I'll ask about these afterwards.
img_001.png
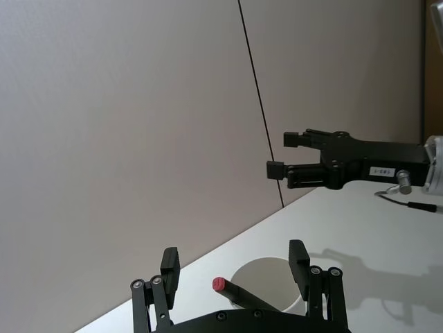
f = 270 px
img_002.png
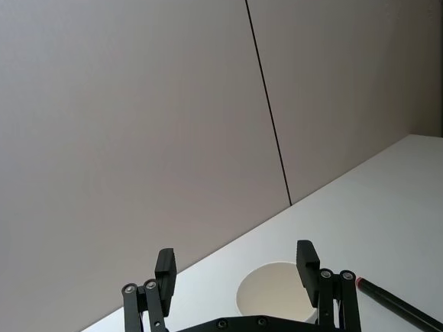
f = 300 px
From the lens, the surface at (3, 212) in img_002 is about 39.4 cm away.
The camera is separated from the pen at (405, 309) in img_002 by 35.8 cm.
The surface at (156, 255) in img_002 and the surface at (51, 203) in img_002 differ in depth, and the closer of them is the surface at (51, 203) in img_002.
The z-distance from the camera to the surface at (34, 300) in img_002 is 43.3 cm.
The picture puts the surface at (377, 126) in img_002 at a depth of 73.8 cm.
